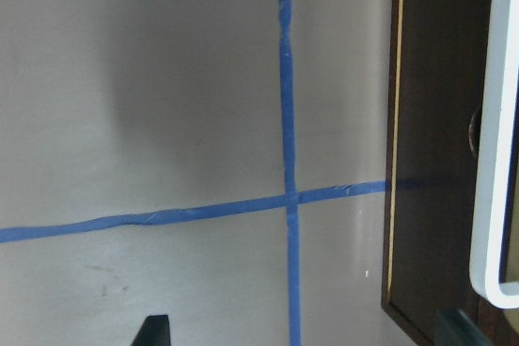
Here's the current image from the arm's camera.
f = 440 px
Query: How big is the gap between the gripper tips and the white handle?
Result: 12.5 cm
